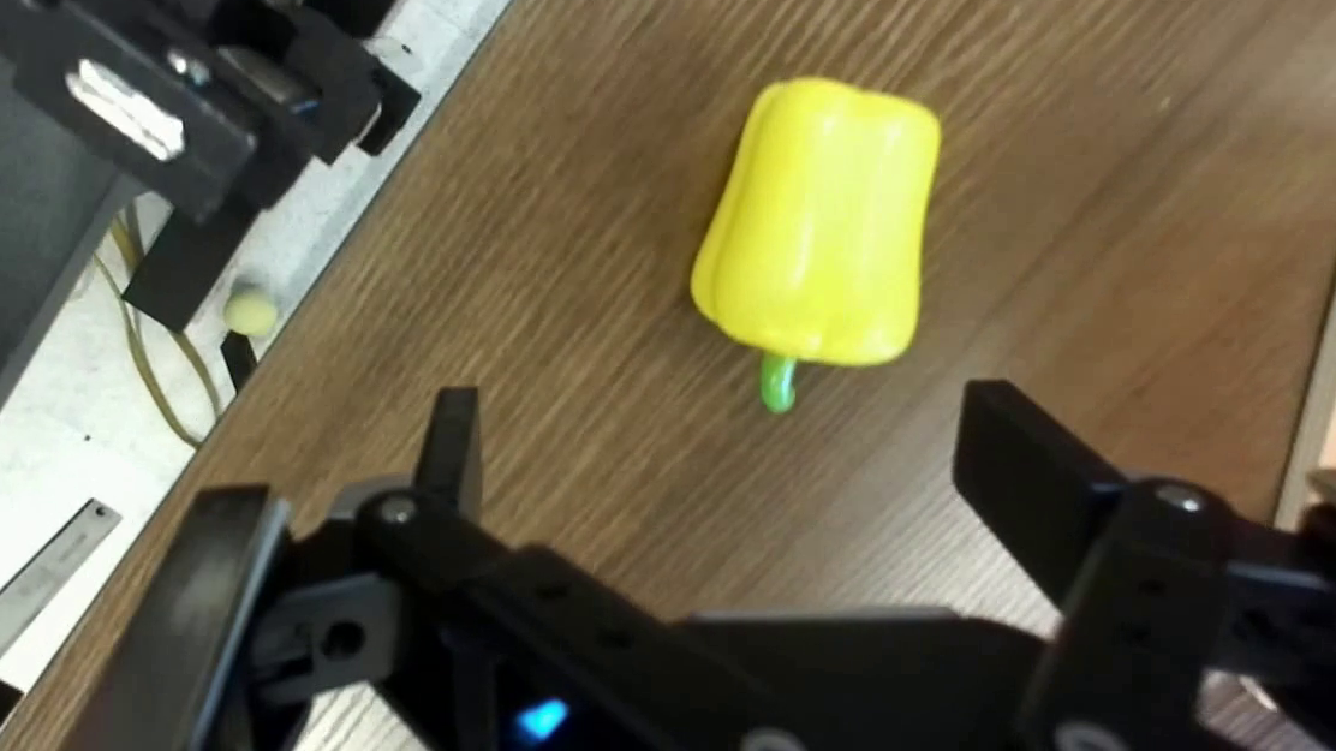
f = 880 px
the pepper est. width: 5.0 cm
